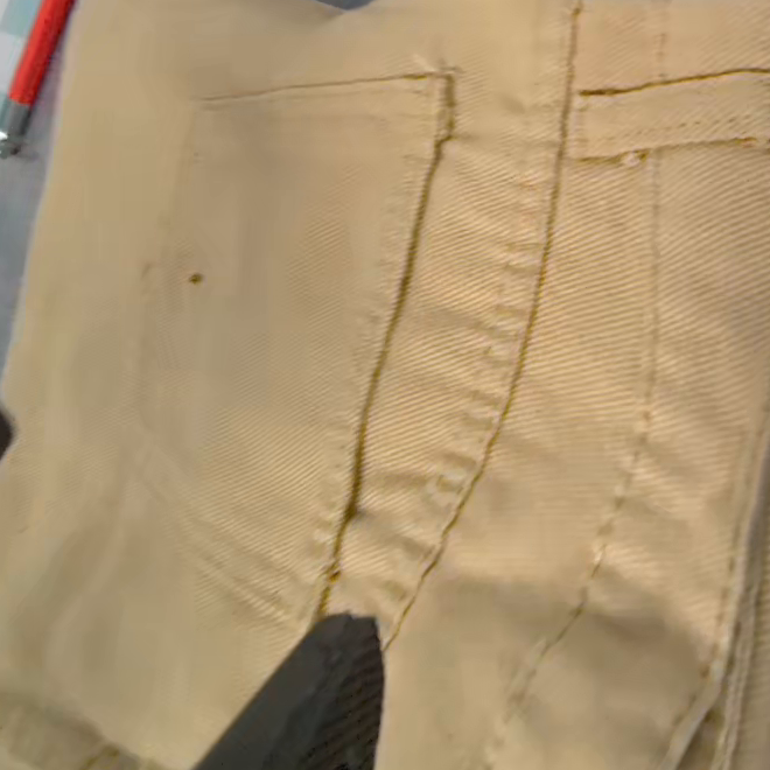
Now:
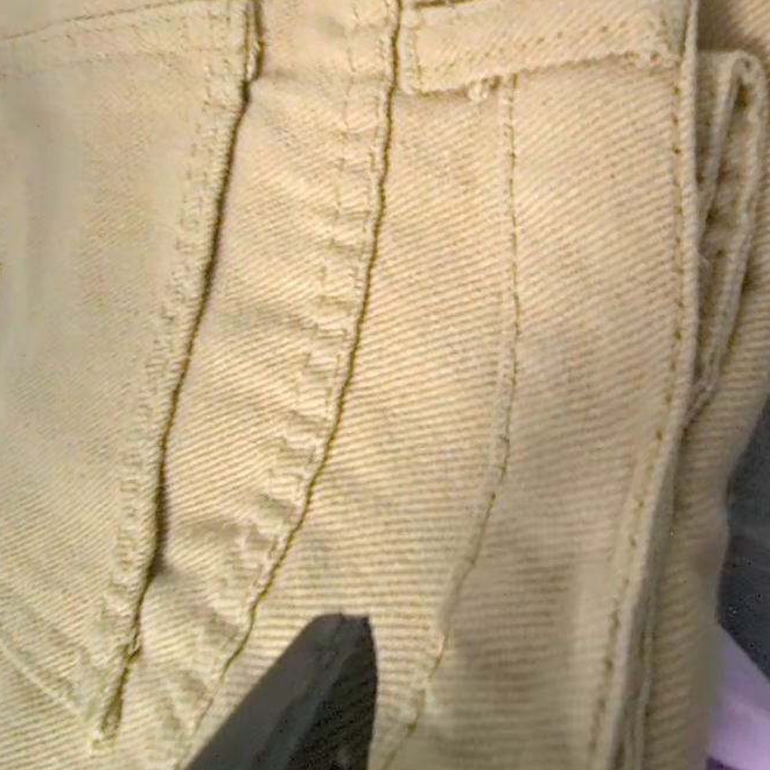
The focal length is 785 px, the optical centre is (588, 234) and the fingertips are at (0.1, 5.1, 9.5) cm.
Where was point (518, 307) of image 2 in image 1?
[657, 318]
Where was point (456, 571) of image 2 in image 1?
[607, 510]
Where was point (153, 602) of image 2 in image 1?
[353, 534]
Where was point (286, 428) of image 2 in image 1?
[468, 403]
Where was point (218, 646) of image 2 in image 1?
[415, 561]
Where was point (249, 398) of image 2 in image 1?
[437, 380]
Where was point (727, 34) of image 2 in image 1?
out of view
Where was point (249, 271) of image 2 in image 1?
[438, 284]
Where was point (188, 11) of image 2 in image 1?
[395, 86]
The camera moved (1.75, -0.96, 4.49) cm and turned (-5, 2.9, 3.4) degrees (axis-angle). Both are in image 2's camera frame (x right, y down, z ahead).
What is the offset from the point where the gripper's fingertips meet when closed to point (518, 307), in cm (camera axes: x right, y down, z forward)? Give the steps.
In image 1: (657, 318)
Lens distortion: small
Without the rotation = (657, 318) rotated by (5, -2.9, -3.4) degrees = (620, 246)
Parallax in x = 620 - 518 = 102 px
Pixels from centre = 620 - 588 = 32 px
Depth = (focal length * move right - pixels from centre * move ahead) / parallax = (785 * 1.75 - 32 * 4.49) / 102 = (1373.75 - 143.68) / 102 = 1230.07 / 102 = 12.1 cm
Right of the camera = (x - centre x) * depth / focal length = (518 - 588) * 12.1 / 785 = -1.1 cm
Down from the camera = (y - centre y) * depth / focal length = (307 - 234) * 12.1 / 785 = 1.1 cm
From the fingertips = (right, down, depth) - fingertips = (-1.1, 1.1, 12.1) - (0.1, 5.1, 9.5) = (-1.2, -4.0, 2.6) cm
If I closed now, would that point be between the fingertips? no
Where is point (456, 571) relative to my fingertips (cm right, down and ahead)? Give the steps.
In image 1: (607, 510)
Lens distortion: small
Without the rotation = (607, 510) rotated by (5, -2.9, -3.4) degrees = (581, 435)
Parallax in y = 435 - 571 = -136 px
Pixels from centre = 435 - 234 = 201 px
Depth = (focal length * move down - pixels from centre * move ahead) / parallax = (785 * (-0.96) - 201 * 4.49) / (-136) = (-753.6 - 902.49) / (-136) = -1656.09 / (-136) = 12.2 cm
Right of the camera ≈ -2.0 cm
Down from the camera ≈ 4.9 cm
From the fingertips = (right, down, depth) - fingertips = (-2.0, 4.9, 12.2) - (0.1, 5.1, 9.5) = (-2.1, -0.2, 2.7) cm
If I closed now, would that point be between the fingertips? no
